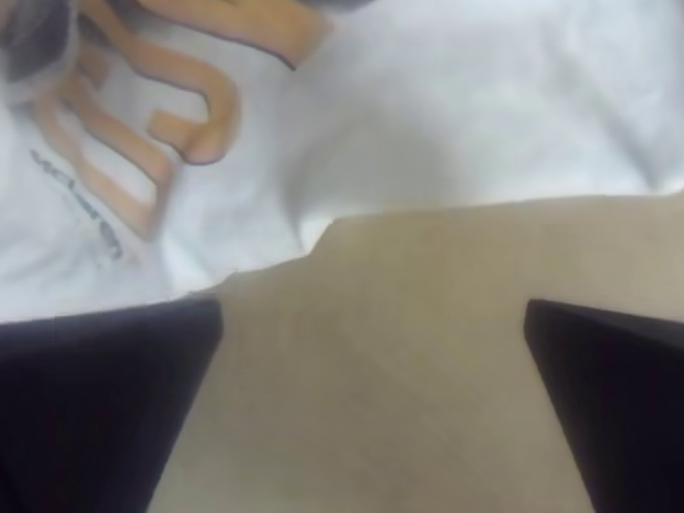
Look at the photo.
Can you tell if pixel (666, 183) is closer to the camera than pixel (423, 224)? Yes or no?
yes
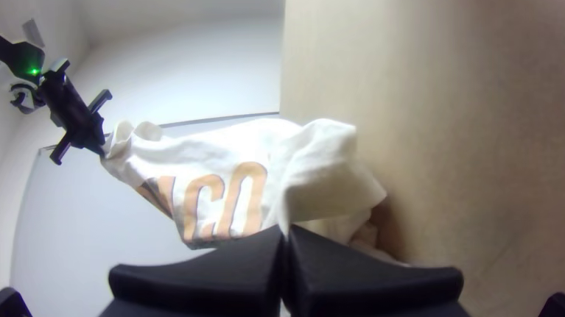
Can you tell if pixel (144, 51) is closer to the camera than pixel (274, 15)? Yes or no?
yes
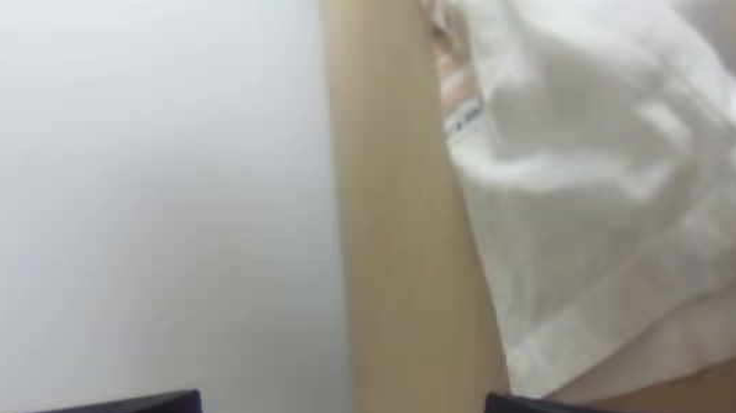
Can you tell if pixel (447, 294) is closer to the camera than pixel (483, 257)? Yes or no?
no
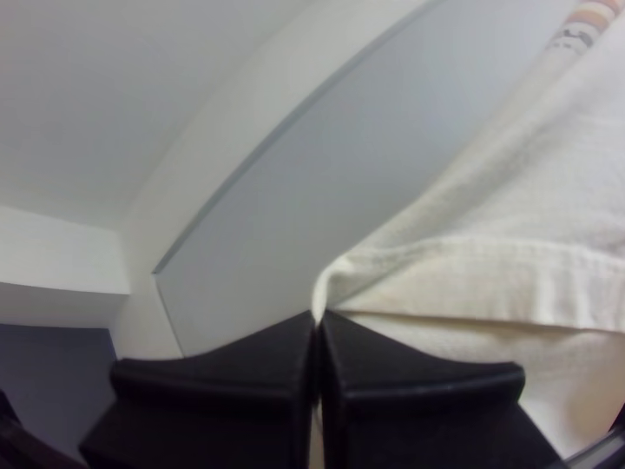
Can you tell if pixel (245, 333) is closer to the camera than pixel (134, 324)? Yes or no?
yes
